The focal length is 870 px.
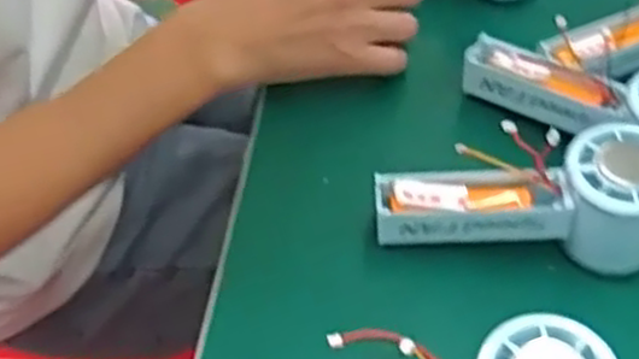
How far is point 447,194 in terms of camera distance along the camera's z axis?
0.44 metres

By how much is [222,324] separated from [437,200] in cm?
12.3

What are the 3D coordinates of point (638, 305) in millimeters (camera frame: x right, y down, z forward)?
(167, 66, 447)

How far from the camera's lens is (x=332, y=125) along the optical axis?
0.51 meters

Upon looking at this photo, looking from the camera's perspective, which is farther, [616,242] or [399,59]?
[399,59]

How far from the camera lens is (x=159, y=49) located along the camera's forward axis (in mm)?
486

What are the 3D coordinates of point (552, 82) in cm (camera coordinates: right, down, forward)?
(13.4, -5.6, 49.2)

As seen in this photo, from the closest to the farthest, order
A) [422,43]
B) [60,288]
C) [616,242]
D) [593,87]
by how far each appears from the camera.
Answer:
[616,242] < [593,87] < [422,43] < [60,288]

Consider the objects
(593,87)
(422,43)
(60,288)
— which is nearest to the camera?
(593,87)

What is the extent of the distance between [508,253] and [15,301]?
382 mm

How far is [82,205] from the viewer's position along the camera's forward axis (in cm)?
65.1

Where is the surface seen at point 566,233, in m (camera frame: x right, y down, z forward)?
(0.127, 0.028, 0.440)

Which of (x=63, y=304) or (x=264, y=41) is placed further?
(x=63, y=304)

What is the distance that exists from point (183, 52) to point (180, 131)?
9.18 inches

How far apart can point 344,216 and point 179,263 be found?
0.24 metres

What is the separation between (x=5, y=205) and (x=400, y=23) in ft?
0.79

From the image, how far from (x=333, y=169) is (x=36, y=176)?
15.9 cm

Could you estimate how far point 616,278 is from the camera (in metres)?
0.45

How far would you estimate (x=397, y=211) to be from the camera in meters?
0.44

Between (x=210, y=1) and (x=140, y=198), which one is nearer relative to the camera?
(x=210, y=1)

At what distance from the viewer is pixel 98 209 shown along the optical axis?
65.8 centimetres

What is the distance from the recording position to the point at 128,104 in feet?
1.57

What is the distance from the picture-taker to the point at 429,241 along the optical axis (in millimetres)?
444
